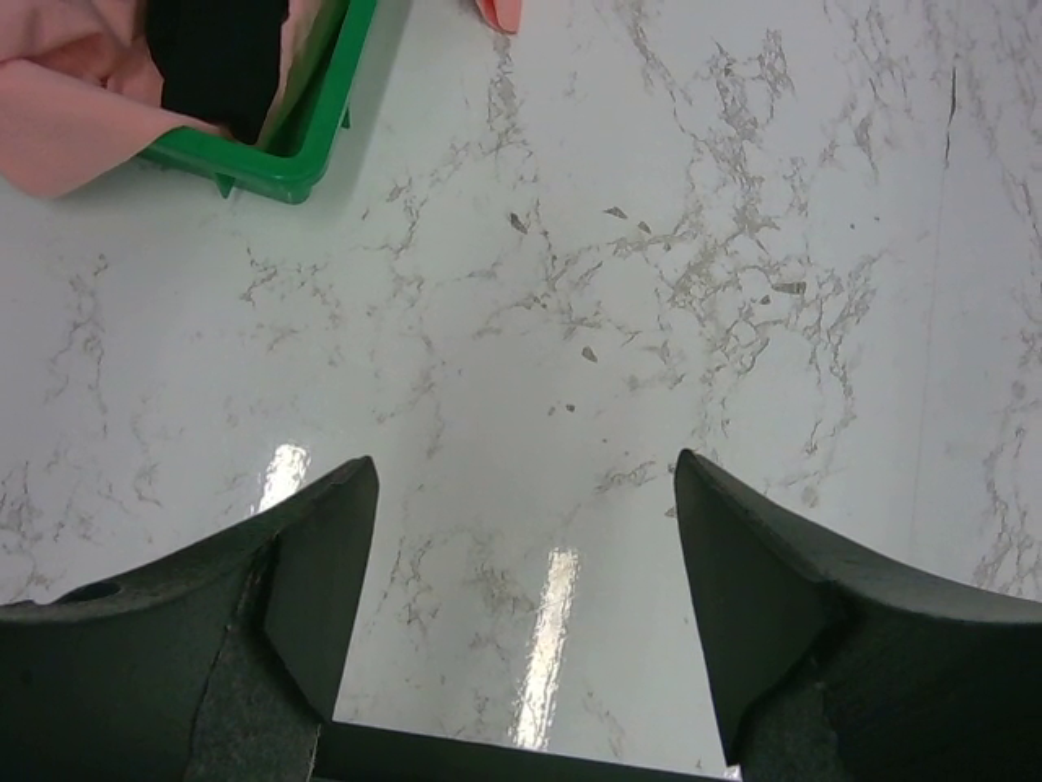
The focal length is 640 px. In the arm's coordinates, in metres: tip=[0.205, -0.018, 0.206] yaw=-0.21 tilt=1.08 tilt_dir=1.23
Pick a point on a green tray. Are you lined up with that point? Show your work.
Green tray: at (280, 171)
Where the gripper would land if lowered straight down: (435, 496)
Error right in the image ~ -0.079 m
Error up in the image ~ 0.141 m
Image right, in the arm's axes = (cos(yaw), sin(yaw)) = (cos(-0.21), sin(-0.21)) = (0.978, -0.208)
Image up, in the arm's axes = (-sin(yaw), cos(yaw)) = (0.208, 0.978)
Move = error right * image right + error up * image up = -0.079 * (0.978, -0.208) + 0.141 * (0.208, 0.978) = (-0.048, 0.154) m
Goal = tip + move = (0.205, -0.018) + (-0.048, 0.154) = (0.157, 0.136) m
Length of the move = sqrt((-0.048)**2 + 0.154**2) = 0.161 m
Lined up (within 0.02 m)? 0.161 >= 0.02, so no
